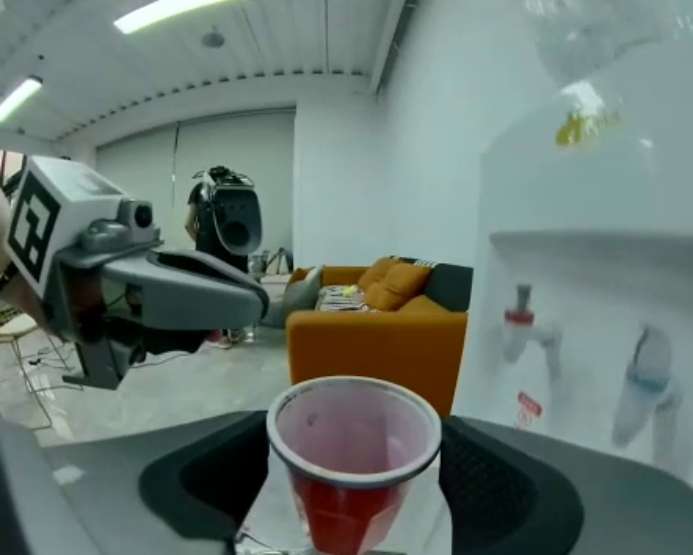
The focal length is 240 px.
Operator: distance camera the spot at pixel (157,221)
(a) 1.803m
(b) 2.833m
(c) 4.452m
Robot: (b) 2.833m
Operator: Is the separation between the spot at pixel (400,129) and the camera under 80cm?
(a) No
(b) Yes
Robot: (a) No
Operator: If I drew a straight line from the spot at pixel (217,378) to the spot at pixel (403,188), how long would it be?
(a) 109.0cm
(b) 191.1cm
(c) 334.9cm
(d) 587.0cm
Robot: (b) 191.1cm
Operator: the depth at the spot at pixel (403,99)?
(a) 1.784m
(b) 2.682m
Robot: (a) 1.784m
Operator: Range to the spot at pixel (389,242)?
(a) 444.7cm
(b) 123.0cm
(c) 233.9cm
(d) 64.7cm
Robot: (c) 233.9cm
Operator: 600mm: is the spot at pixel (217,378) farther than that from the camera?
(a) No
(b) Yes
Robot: (b) Yes
